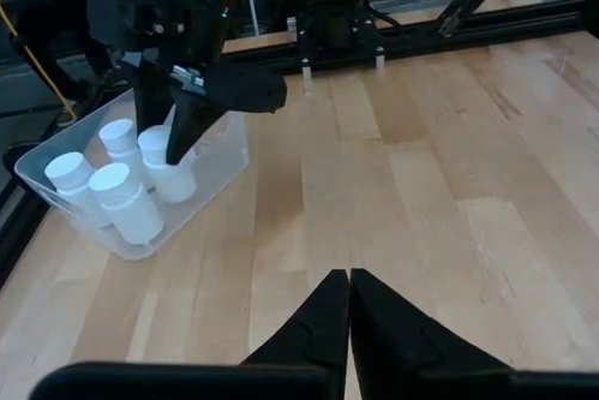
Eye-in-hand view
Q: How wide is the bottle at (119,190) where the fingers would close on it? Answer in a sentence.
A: It's about 38 mm across.
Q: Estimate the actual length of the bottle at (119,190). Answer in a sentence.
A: It measures roughly 74 mm.
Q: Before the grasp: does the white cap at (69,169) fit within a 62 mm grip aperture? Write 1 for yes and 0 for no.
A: 1
